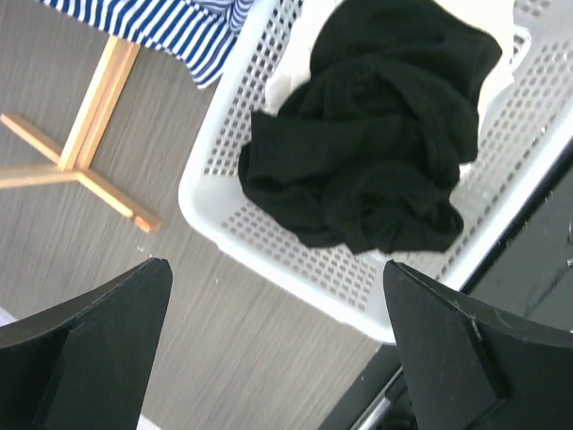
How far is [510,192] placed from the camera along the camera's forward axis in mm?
288

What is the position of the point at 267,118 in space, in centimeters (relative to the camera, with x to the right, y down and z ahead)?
(-1.5, -7.6, 29.4)

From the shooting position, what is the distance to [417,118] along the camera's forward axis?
257 mm

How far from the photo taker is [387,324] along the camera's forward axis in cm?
33.3

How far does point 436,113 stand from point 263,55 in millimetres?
166

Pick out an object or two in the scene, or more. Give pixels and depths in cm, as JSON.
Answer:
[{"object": "white basket", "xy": [294, 284], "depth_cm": 34.4}]

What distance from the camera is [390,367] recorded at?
1.483 feet

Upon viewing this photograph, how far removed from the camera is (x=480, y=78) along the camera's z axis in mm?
266

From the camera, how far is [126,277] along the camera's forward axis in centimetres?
11.4

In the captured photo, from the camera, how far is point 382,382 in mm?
458

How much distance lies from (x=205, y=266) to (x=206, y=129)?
21.0 cm

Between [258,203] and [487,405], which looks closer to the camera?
[487,405]

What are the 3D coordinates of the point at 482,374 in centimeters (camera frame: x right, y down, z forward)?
(4.1, 3.3, 7.6)

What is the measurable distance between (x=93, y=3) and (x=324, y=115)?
23.6 cm

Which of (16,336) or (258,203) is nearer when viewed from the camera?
(16,336)

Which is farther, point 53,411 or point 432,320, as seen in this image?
point 432,320

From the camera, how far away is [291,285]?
13.58 inches

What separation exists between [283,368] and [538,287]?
31.2 centimetres
